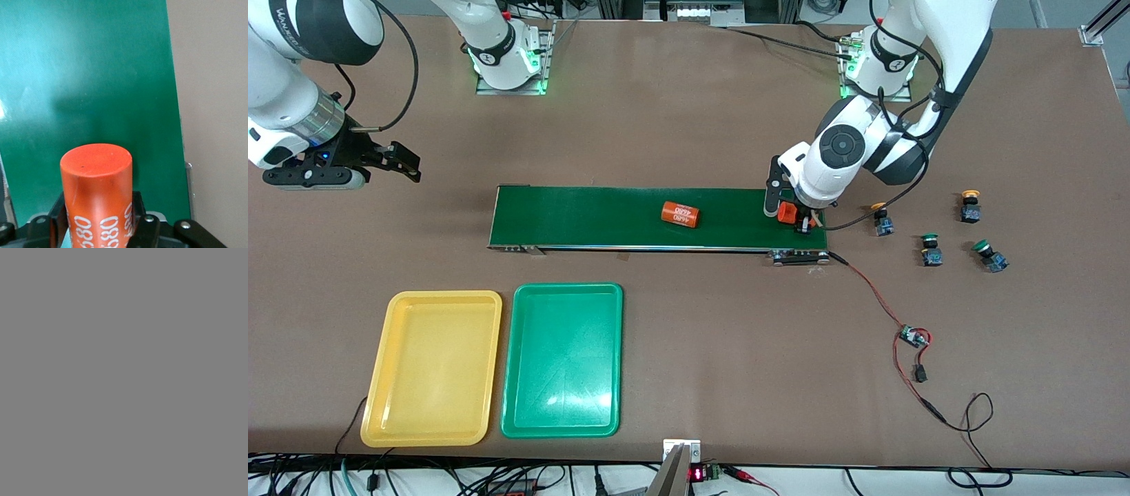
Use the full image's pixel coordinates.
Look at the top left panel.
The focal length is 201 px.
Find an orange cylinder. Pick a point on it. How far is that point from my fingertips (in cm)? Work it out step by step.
Where the fingertips would meet: pixel (101, 201), depth ≈ 16.4 cm
Orange cylinder: pixel (96, 181), depth ≈ 10.9 cm
Forward = object depth - fingertip depth = 10.9 - 16.4 = -5.5 cm
Right of the fingertips ≈ 0.1 cm
Down from the fingertips ≈ -3.2 cm
Distance = √(forward² + right² + down²) = √((-5.5)² + 0.1² + (-3.2)²) = 6.4 cm
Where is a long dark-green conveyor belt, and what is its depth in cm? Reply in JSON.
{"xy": [76, 77], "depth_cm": 15.7}
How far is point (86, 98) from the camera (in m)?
0.160
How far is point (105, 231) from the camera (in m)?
0.119
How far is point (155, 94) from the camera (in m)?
0.163
